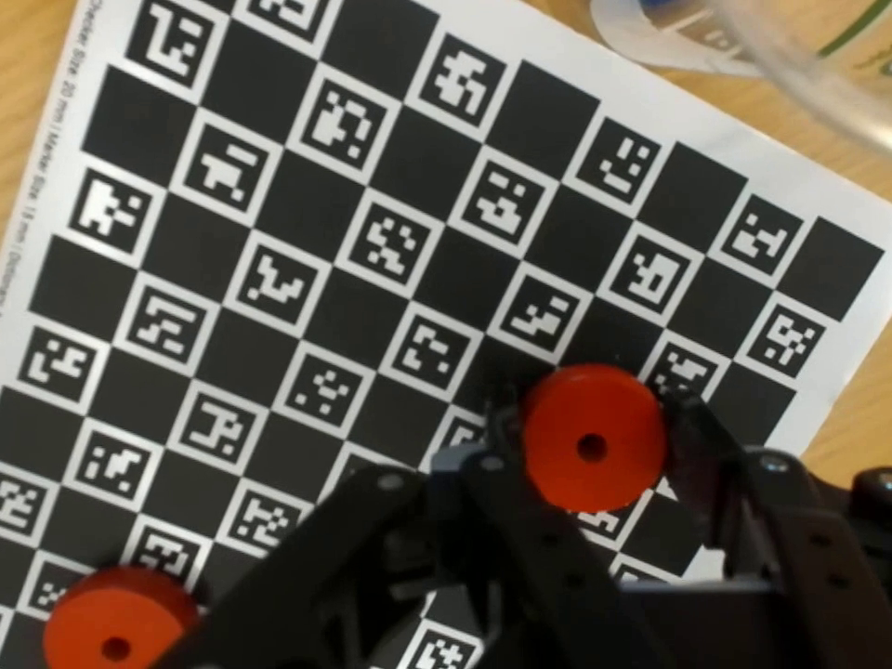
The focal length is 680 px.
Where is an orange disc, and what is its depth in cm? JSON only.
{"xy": [596, 444], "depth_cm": 16.7}
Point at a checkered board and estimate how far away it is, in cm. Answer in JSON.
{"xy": [377, 205], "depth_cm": 15.7}
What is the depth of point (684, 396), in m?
0.159
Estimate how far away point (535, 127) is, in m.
0.154
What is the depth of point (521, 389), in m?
0.171
